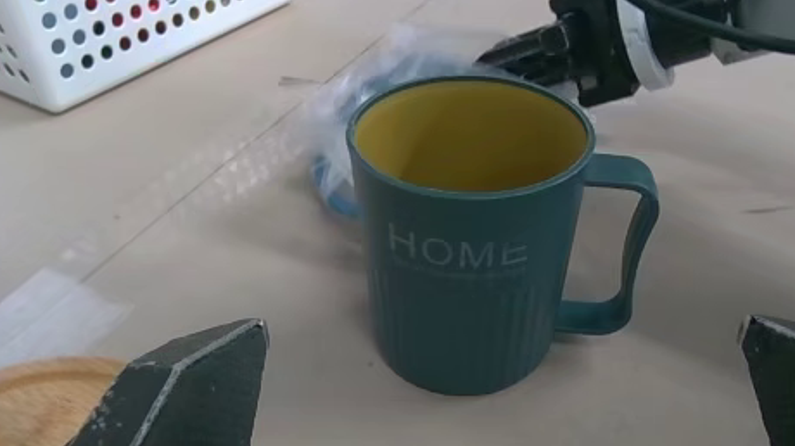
Quick one: is the mug under 200 mm wide?
Answer: Yes
The mug is how far from the camera, in millimeters? Tell me briefly.
Answer: Estimated at 266 mm.
